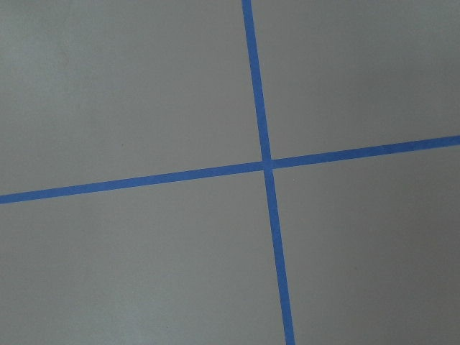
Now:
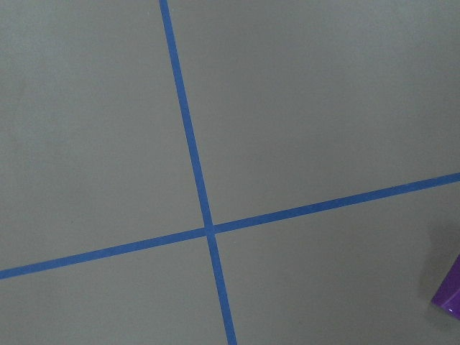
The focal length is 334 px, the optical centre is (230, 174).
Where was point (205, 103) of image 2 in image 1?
[274, 22]
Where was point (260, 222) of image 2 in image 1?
[323, 160]
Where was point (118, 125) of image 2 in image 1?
[175, 42]
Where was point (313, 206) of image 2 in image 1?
[384, 147]
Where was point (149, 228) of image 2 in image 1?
[203, 157]
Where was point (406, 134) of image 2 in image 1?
out of view
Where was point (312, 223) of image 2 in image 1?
[381, 165]
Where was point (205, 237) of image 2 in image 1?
[261, 171]
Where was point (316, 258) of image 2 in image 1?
[381, 203]
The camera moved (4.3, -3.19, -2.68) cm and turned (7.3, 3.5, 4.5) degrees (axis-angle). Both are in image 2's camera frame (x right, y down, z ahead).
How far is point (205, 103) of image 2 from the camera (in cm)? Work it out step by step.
Same point in image 1: (274, 22)
Lens distortion: small
Without the rotation = (274, 22) rotated by (-7.3, -3.5, -4.5) degrees = (242, 69)
Shift in x = 242 - 205 = 37 px
Pixels from centre = 242 - 230 = 12 px
Depth = (focal length · move right - pixels from centre · move ahead) / shift = (334 · 4.3 - 12 · (-2.68)) / 37 = (1436.2 - (-32.16)) / 37 = 1468.36 / 37 = 39.7 cm
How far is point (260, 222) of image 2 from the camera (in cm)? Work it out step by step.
Same point in image 1: (323, 160)
Lens distortion: small
Without the rotation = (323, 160) rotated by (-7.3, -3.5, -4.5) degrees = (302, 196)
Shift in x = 302 - 260 = 42 px
Pixels from centre = 302 - 230 = 72 px
Depth = (focal length · move right - pixels from centre · move ahead) / shift = (334 · 4.3 - 72 · (-2.68)) / 42 = (1436.2 - (-192.96)) / 42 = 1629.16 / 42 = 38.8 cm
